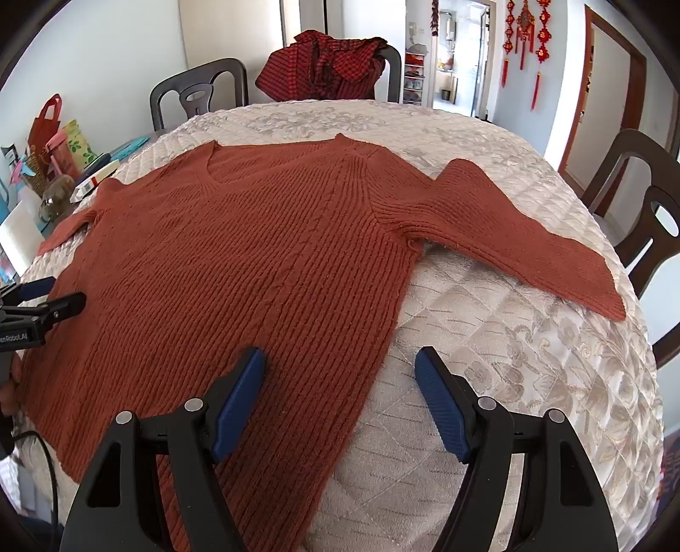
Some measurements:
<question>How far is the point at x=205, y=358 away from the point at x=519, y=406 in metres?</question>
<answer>0.150 m</answer>
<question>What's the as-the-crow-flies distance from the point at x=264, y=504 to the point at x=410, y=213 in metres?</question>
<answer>0.166 m</answer>
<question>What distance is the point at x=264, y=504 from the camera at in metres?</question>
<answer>0.068 m</answer>
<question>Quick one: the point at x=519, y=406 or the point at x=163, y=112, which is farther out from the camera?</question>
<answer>The point at x=163, y=112</answer>
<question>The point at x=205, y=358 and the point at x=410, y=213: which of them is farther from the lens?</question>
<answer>The point at x=410, y=213</answer>
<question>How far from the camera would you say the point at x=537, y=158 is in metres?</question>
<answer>0.293 m</answer>
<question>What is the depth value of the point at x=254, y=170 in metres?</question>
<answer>0.231 m</answer>
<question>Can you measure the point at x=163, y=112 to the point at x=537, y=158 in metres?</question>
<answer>1.067 m</answer>
